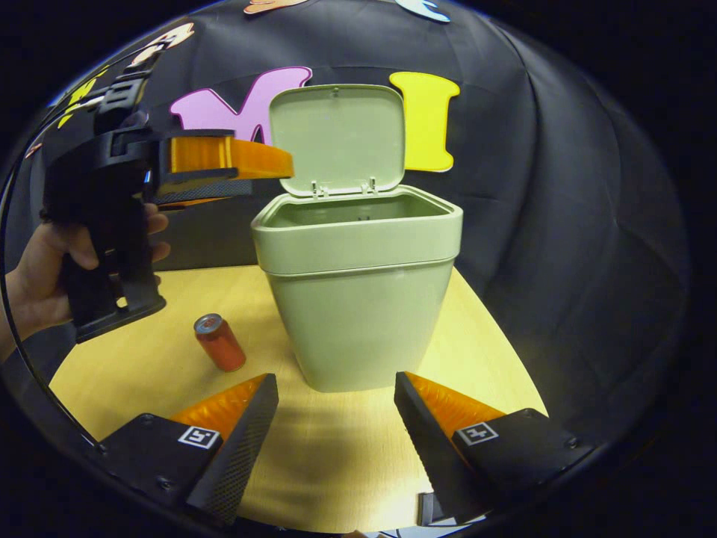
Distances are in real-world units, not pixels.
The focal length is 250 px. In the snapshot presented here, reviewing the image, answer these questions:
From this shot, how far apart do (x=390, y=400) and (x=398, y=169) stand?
1.259 ft

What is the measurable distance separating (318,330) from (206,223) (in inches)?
21.57

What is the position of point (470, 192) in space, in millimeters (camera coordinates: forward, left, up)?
(553, -296, 226)

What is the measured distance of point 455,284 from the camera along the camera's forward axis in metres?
0.576

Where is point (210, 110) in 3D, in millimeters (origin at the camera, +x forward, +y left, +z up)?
(344, 314, 411)

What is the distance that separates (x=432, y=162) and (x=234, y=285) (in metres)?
0.643

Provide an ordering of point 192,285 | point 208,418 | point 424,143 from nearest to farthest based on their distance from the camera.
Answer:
1. point 208,418
2. point 424,143
3. point 192,285

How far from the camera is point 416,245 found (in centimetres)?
19.4

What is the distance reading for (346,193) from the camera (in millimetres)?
339

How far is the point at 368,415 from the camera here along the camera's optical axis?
27.9 centimetres

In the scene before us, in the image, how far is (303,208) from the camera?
34.0 cm

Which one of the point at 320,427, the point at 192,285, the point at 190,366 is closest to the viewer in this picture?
the point at 320,427

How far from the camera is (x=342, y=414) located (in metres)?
0.281

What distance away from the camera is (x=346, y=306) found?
22.0cm

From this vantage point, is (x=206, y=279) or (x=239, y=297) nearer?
(x=239, y=297)

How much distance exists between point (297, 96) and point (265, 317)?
485 mm

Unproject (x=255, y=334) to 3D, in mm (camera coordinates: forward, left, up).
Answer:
(442, 208, -152)

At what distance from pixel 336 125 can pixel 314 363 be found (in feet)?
1.168

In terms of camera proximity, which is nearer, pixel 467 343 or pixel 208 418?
pixel 208 418

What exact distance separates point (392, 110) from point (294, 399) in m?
0.497

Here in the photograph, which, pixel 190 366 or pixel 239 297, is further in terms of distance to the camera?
pixel 239 297

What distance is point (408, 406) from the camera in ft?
0.363

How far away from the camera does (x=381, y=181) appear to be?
334mm
